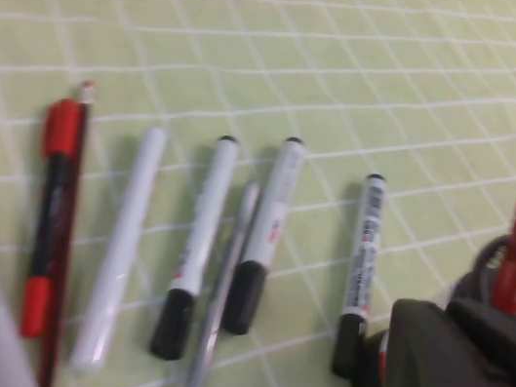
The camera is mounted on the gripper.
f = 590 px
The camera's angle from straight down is 45 deg.
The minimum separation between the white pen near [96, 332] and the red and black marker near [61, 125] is 0.015 m.
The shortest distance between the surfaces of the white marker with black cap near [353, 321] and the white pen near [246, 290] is 0.043 m.
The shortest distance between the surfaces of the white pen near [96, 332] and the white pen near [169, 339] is 0.017 m.
